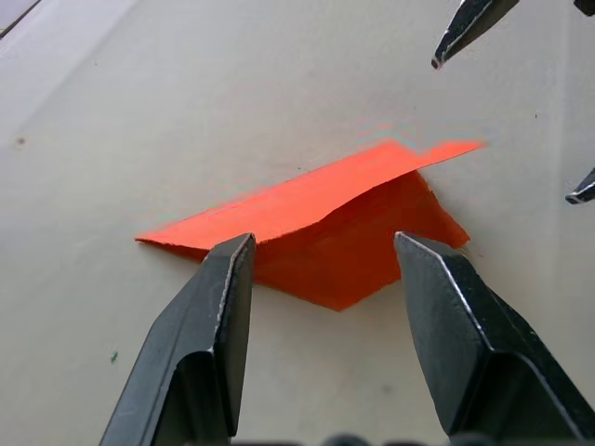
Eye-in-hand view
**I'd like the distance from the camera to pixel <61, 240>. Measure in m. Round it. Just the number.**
0.17

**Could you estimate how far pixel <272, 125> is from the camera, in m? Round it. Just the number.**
0.20

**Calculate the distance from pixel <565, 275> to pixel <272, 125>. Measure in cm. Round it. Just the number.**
17

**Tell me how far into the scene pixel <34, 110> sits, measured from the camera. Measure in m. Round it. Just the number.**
0.20

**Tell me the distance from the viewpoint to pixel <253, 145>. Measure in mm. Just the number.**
199

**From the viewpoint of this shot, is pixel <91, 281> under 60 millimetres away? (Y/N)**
N

